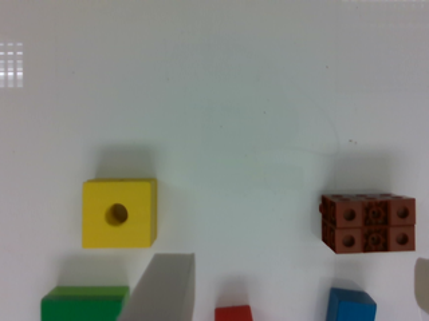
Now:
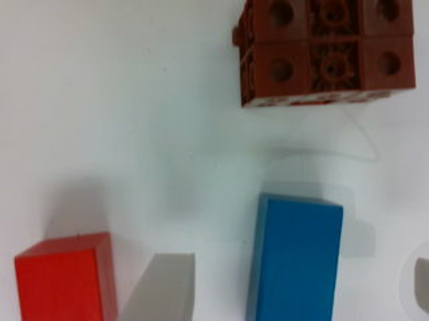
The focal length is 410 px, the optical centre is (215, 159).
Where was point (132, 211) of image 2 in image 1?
[261, 295]
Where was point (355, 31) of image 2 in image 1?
[386, 223]
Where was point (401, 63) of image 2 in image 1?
[408, 239]
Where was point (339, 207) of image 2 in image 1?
[374, 304]
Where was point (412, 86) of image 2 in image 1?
[413, 249]
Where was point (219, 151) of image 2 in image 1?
[308, 264]
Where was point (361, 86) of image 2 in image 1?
[387, 249]
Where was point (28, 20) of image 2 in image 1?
[211, 194]
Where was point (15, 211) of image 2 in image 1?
[201, 292]
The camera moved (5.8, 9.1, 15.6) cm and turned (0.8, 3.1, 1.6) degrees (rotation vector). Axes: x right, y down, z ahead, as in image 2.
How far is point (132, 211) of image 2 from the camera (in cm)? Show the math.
Same point in image 1: (261, 295)
Lens distortion: small
Corrected for the turn = (261, 295) rotated by (-0.8, -3.1, -1.6) degrees = (243, 300)
Shift in x = 243 - 132 = 111 px
Pixels from centre = 243 - 215 = 28 px
Depth = (focal length * move right - pixels from centre * move ahead) / shift = (410 * 5.8 - 28 * 15.6) / 111 = (2378 - 436.8) / 111 = 1941.2 / 111 = 17.5 cm
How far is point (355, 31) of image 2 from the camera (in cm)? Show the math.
Same point in image 1: (386, 223)
Lens distortion: small
Corrected for the turn = (386, 223) rotated by (-0.8, -3.1, -1.6) degrees = (363, 223)
Shift in y = 223 - 31 = 192 px
Pixels from centre = 223 - 159 = 64 px
Depth = (focal length * move down - pixels from centre * move ahead) / shift = (410 * 9.1 - 64 * 15.6) / 192 = (3731 - 998.4) / 192 = 2732.6 / 192 = 14.2 cm
